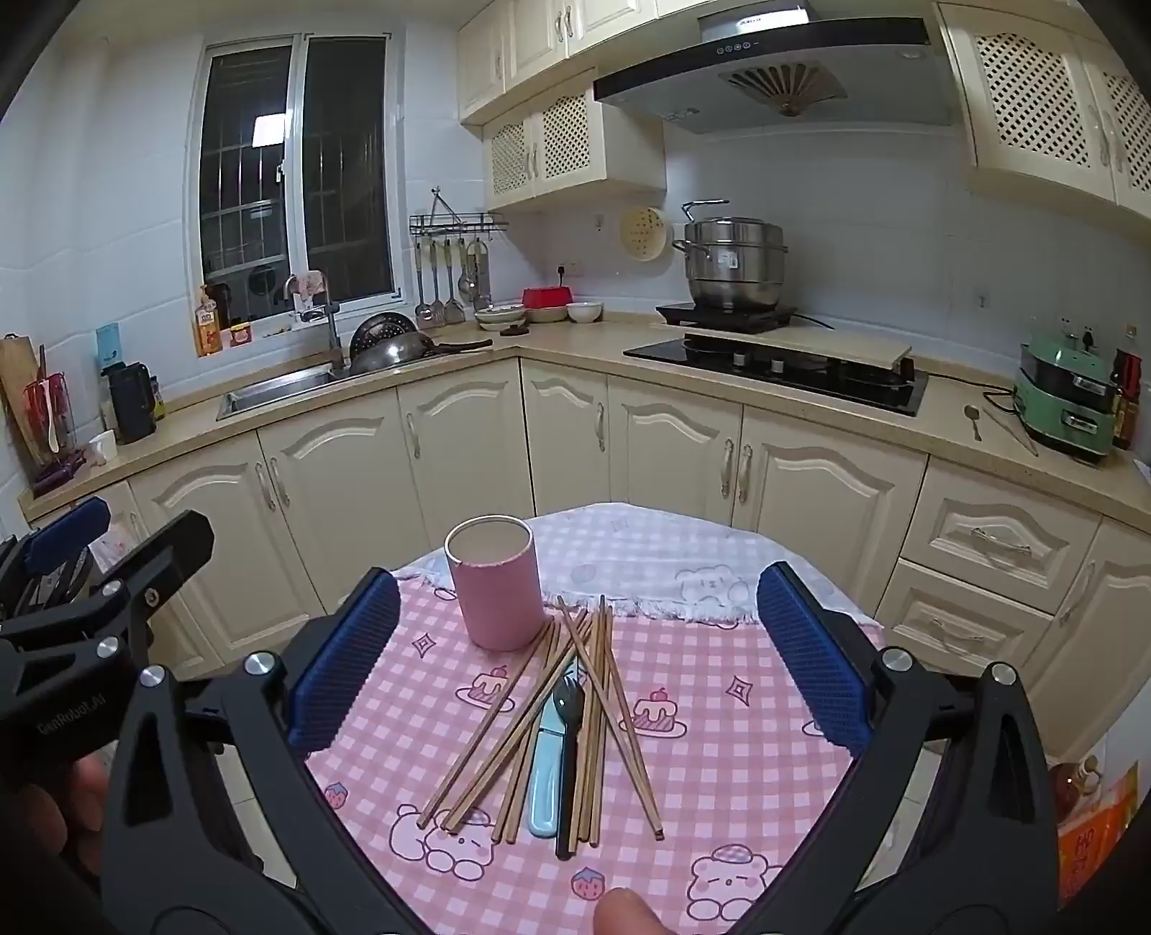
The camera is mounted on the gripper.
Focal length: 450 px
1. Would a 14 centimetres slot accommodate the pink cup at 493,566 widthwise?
Yes
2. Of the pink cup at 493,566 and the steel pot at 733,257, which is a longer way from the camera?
The steel pot
